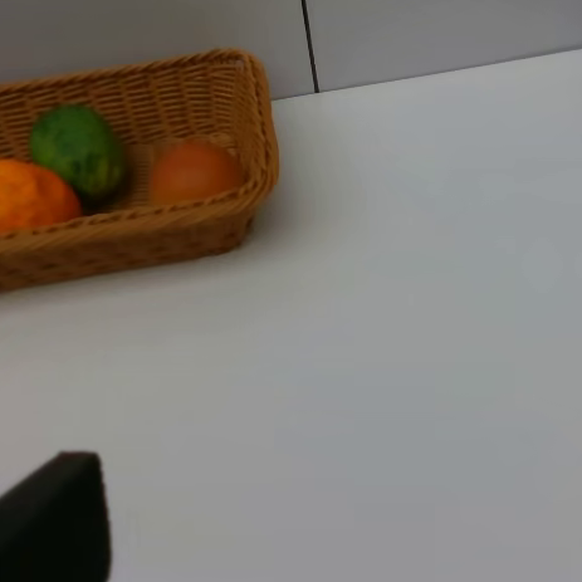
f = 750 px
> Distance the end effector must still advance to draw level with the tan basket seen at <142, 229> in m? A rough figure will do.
0.36 meters more.
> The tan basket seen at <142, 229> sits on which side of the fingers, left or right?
The tan basket seen at <142, 229>? left.
